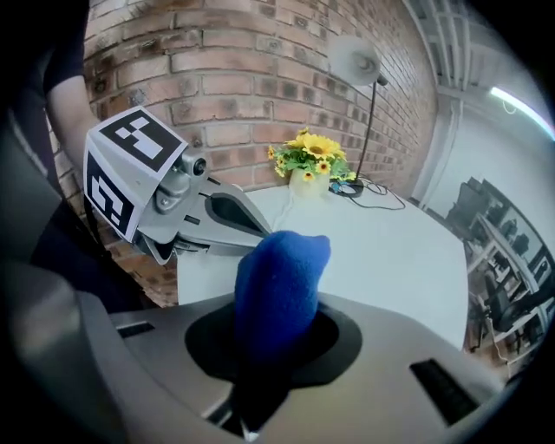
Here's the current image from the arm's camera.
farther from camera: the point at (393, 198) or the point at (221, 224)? point at (393, 198)
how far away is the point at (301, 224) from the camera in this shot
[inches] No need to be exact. 11
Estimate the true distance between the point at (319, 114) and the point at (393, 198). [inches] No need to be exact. 18
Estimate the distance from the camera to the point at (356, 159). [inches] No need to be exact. 22
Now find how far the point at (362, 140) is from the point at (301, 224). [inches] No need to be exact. 23
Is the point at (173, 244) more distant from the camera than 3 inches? Yes.
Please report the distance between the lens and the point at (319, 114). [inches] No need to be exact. 14
